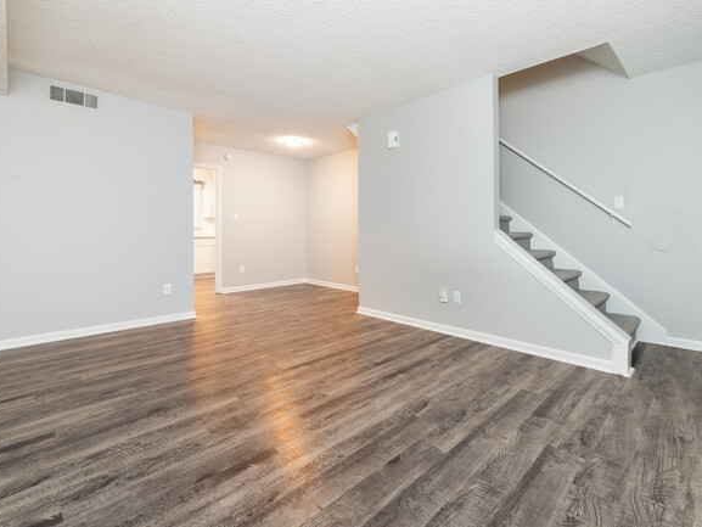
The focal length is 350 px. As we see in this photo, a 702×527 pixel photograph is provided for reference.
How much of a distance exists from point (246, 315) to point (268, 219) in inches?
104

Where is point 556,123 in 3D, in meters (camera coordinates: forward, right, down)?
(3.61, 2.14, -1.46)

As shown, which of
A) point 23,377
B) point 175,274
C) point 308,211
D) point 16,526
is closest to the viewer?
point 16,526

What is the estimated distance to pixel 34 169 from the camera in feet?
10.6

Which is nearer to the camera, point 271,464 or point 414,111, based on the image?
point 271,464

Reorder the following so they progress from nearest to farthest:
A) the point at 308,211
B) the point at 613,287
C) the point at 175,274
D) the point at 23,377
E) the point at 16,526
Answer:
the point at 16,526, the point at 23,377, the point at 613,287, the point at 175,274, the point at 308,211

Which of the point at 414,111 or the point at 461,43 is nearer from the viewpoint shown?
the point at 461,43

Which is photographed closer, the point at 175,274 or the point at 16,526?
the point at 16,526

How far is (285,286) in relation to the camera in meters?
6.72

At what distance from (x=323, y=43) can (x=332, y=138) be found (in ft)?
8.93

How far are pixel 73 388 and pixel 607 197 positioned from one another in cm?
461

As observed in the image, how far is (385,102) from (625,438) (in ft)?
11.4

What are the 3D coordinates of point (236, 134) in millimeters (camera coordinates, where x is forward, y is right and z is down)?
(5096, -1646, -1862)

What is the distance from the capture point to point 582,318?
2660mm

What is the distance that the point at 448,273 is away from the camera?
11.6 ft

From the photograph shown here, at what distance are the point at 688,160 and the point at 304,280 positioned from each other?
585 cm

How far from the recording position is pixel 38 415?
6.55ft

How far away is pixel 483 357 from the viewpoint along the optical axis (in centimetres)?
287

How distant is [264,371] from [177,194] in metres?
2.54

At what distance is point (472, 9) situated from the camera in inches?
85.3

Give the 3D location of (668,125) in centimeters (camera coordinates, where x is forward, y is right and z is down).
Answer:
(298, 274, -119)

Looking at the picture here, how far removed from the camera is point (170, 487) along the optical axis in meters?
1.41

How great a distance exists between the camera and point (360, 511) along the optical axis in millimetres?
1273
